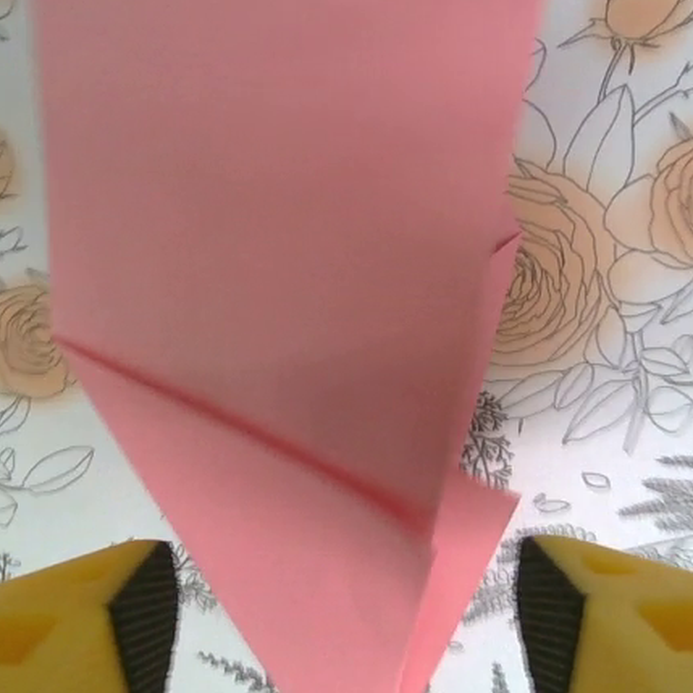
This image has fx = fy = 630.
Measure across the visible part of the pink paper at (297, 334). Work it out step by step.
Physical size ≈ 9.4 cm
Endpoints: (58, 334), (490, 334)
Size in the image = 490 - 58 = 432 px
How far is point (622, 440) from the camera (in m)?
0.128
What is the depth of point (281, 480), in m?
0.126
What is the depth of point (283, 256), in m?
0.126
